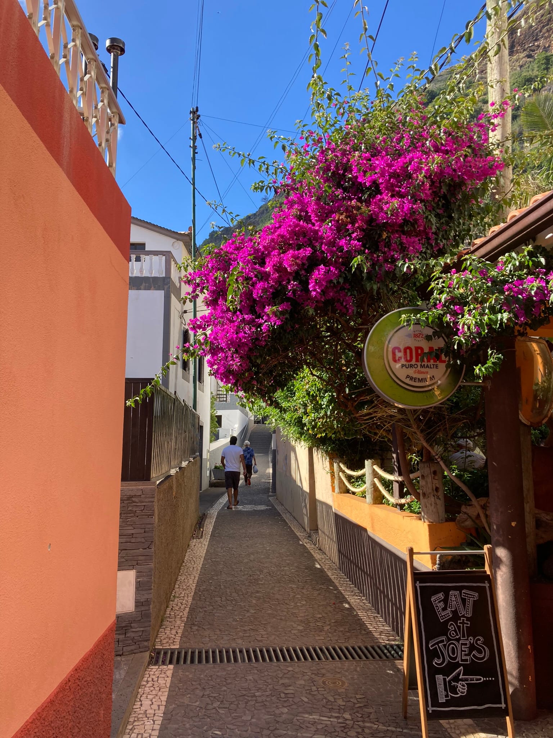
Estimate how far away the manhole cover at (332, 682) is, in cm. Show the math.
Opposite edges: (321, 683), (347, 683)
True span: about 20.5 cm
Span in the image = 347 - 321 = 26 px
Focal length: about 570 px
Depth = focal length * true span / span in the image = 570 * 20.5 / 26 = 449.4 cm
